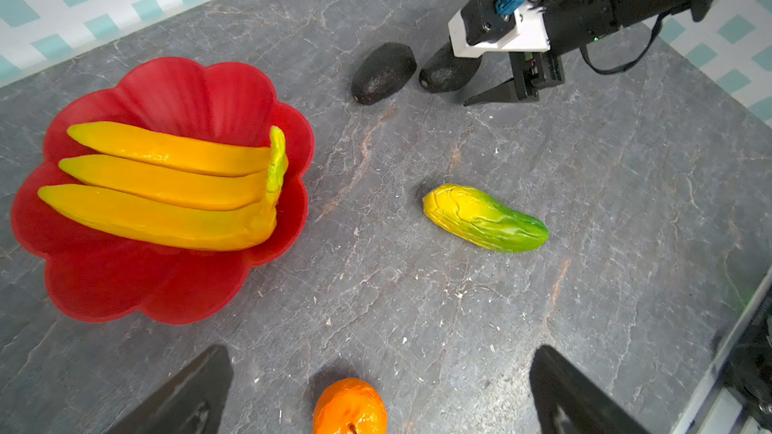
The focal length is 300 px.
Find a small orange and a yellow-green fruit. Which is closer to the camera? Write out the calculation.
Small orange: pixel (351, 410), depth ~ 23.8 cm
Yellow-green fruit: pixel (462, 209), depth ~ 30.1 cm
Comparison: 23.8 < 30.1
Closer to the camera: small orange
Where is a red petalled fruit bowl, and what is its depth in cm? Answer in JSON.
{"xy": [111, 275], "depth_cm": 26.4}
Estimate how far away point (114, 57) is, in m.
0.38
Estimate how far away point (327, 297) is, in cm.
30.3
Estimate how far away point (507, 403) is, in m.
0.29
